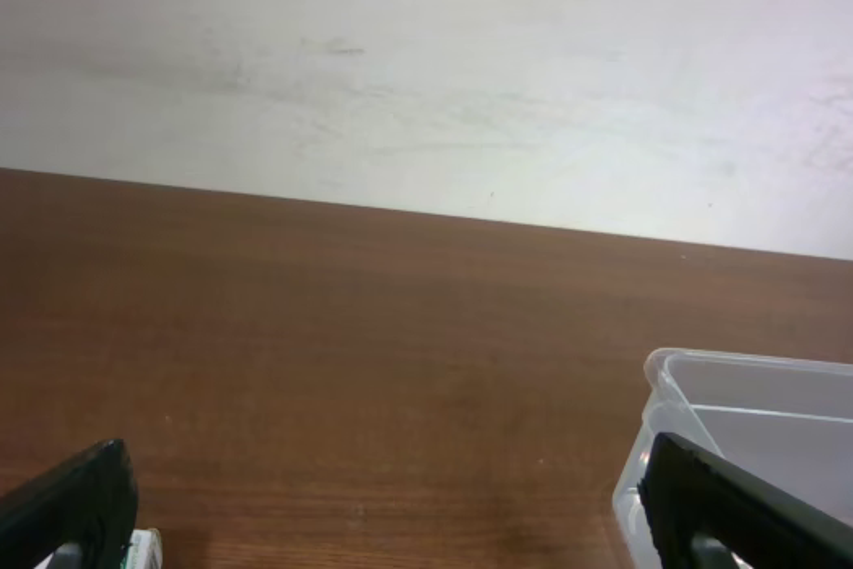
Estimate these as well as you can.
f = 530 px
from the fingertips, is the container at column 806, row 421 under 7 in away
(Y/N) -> N
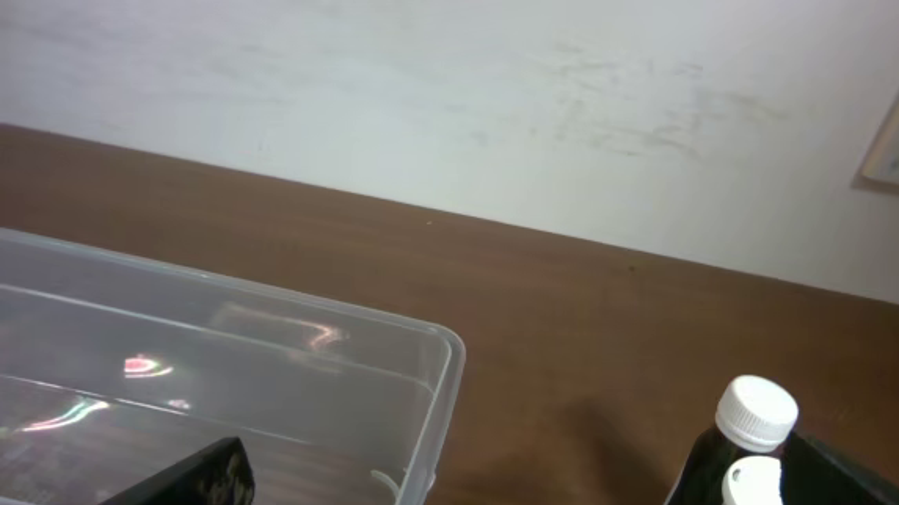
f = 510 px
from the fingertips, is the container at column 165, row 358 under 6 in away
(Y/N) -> N
